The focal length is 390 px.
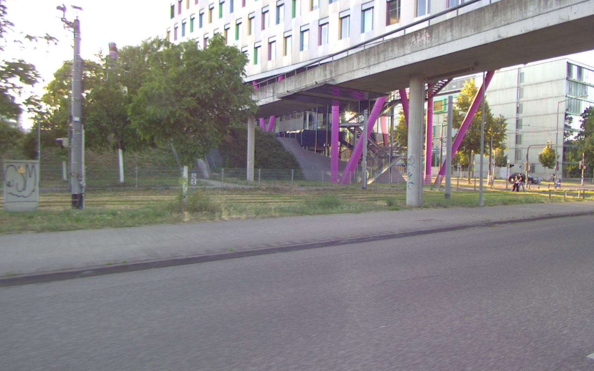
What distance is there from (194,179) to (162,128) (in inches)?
608

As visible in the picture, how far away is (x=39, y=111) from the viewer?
9.72 metres

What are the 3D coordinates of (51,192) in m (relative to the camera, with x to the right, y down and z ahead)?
(-12.25, 0.31, 19.24)

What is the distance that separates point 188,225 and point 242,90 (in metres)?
5.35

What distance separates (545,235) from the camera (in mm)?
10415

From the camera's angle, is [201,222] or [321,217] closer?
[201,222]

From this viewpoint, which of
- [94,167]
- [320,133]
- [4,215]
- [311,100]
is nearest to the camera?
[4,215]

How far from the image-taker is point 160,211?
37.5ft

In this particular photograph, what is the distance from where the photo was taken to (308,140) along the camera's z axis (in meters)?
45.4

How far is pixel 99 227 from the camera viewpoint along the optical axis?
8.72 m

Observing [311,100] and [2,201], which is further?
[311,100]

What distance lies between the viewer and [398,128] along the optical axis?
61.0 metres

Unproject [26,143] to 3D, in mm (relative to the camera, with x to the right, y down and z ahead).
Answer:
(-17362, -2587, 24696)

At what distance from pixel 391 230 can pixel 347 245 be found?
211cm

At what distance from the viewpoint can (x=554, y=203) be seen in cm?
2109

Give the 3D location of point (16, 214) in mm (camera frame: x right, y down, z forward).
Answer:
(-7569, 739, 10429)

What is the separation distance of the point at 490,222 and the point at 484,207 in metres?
4.59

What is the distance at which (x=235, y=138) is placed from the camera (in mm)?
41239

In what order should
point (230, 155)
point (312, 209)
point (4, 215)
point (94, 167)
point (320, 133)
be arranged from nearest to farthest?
point (4, 215)
point (312, 209)
point (94, 167)
point (230, 155)
point (320, 133)

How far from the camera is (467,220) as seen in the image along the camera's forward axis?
1263 centimetres

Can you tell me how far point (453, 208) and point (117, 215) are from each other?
13.0 m

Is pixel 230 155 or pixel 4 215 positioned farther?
pixel 230 155

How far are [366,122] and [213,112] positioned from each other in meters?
23.7
